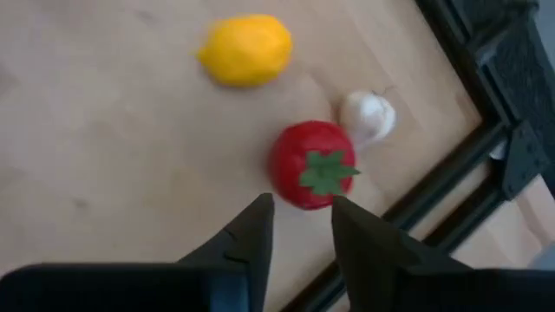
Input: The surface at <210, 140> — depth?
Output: 22.9 centimeters
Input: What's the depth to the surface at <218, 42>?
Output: 18.5 centimeters
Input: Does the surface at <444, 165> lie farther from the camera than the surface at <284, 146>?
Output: Yes
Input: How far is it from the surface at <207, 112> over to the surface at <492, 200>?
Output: 28.3 centimeters
